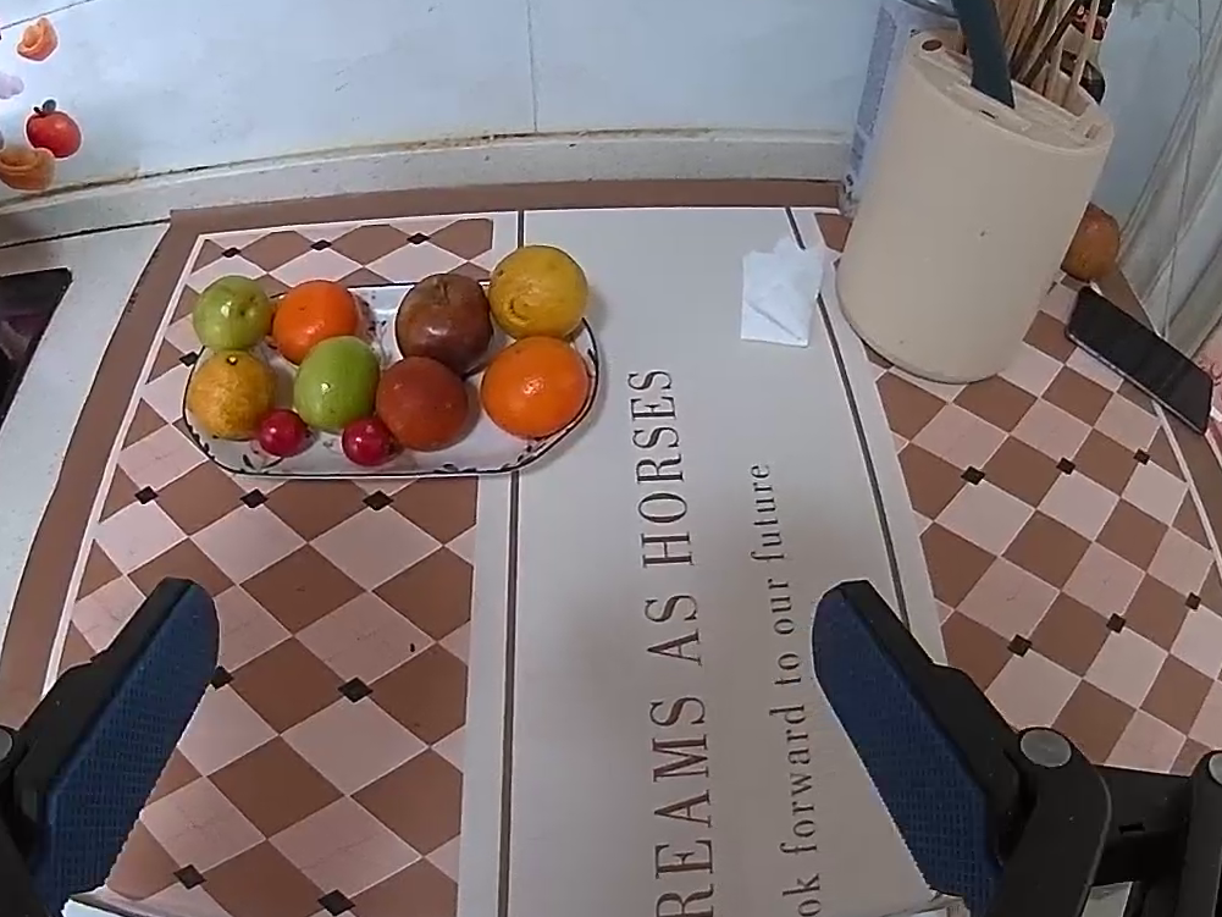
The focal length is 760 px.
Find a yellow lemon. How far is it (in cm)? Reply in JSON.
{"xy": [541, 291], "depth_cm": 45.2}
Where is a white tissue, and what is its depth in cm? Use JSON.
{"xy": [778, 280], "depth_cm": 51.5}
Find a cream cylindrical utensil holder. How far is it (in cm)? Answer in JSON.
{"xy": [976, 197], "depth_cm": 36.8}
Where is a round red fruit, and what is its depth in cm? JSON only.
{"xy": [365, 446], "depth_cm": 43.6}
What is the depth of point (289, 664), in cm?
38.9
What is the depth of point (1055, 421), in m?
0.443
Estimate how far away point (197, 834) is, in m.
0.324
